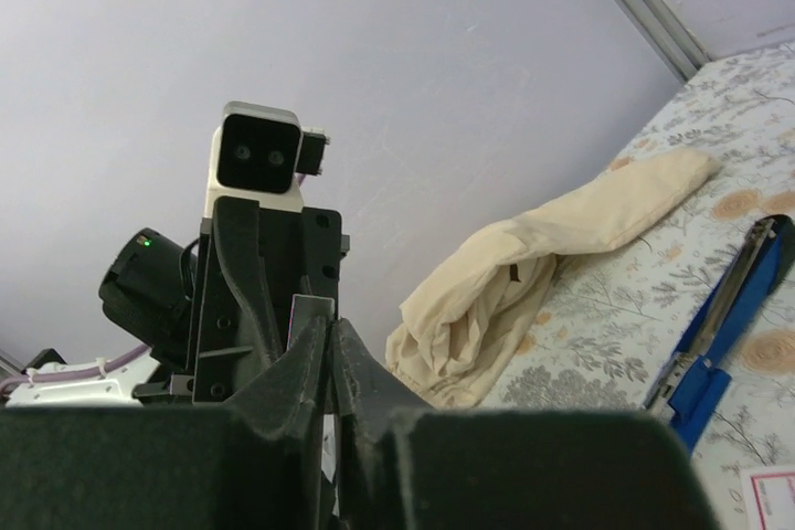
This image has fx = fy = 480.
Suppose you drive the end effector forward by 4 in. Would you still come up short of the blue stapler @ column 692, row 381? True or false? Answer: false
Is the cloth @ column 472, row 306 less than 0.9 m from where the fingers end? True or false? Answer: true
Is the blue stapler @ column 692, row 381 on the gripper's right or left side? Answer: right
